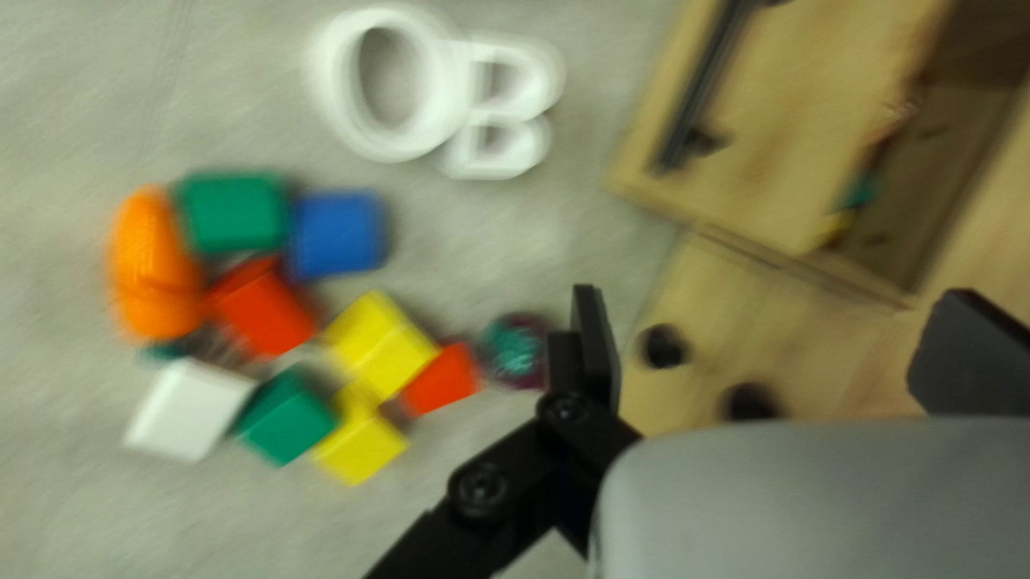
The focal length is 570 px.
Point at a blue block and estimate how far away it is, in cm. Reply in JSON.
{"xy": [339, 234], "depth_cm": 27.9}
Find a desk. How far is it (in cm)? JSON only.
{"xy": [74, 108], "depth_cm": 24.4}
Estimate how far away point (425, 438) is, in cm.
38.8
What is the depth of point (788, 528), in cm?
6.7
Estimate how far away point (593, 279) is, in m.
0.39
